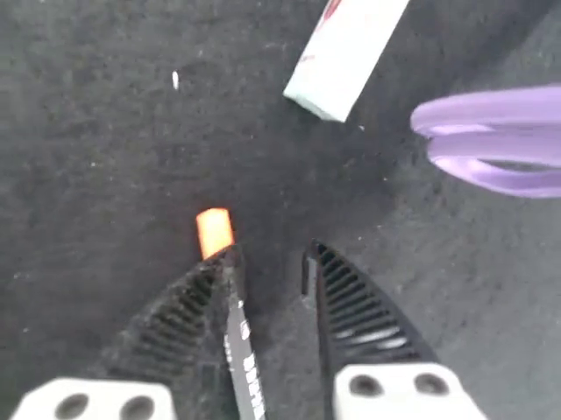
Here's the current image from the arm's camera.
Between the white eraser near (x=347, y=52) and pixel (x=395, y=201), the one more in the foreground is the white eraser near (x=347, y=52).
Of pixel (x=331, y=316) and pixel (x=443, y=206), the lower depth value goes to pixel (x=331, y=316).
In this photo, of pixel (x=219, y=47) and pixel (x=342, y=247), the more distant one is pixel (x=342, y=247).
